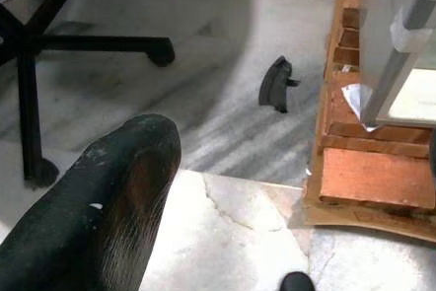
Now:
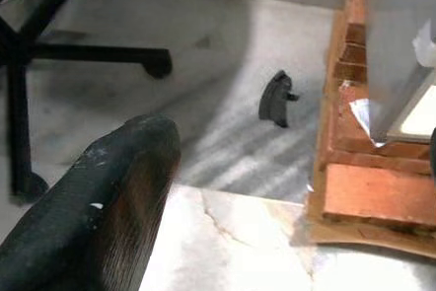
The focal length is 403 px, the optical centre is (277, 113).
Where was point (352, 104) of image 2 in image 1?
[344, 89]
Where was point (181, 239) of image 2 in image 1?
[183, 221]
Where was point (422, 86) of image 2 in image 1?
[403, 71]
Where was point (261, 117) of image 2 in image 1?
[262, 103]
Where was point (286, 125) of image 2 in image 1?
[286, 111]
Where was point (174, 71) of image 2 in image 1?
[176, 59]
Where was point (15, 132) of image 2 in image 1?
[26, 120]
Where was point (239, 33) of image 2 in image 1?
[240, 19]
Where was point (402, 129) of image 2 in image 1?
[391, 113]
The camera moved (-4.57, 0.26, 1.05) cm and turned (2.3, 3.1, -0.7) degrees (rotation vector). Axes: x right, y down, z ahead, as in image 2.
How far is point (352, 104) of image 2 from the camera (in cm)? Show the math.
Same point in image 1: (344, 89)
Lens distortion: small
Without the rotation = (344, 89) rotated by (-2.3, -3.1, 0.7) degrees = (322, 106)
Disparity in x = 322 − 352 = -30 px
Pixels from centre = 322 − 277 = 45 px
Depth = (focal length × move right − pixels from centre × move ahead) / disparity = (403 × (-4.57) − 45 × 1.05) / (-30) = (-1841.71 − 47.25) / (-30) = -1888.96 / (-30) = 63.0 cm
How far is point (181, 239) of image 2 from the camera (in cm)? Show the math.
Same point in image 1: (183, 221)
Lens distortion: small
Without the rotation = (183, 221) rotated by (-2.3, -3.1, 0.7) degrees = (157, 239)
Disparity in x = 157 − 181 = -24 px
Pixels from centre = 157 − 277 = -120 px
Depth = (focal length × move right − pixels from centre × move ahead) / disparity = (403 × (-4.57) − (-120) × 1.05) / (-24) = (-1841.71 − (-126)) / (-24) = -1715.71 / (-24) = 71.5 cm
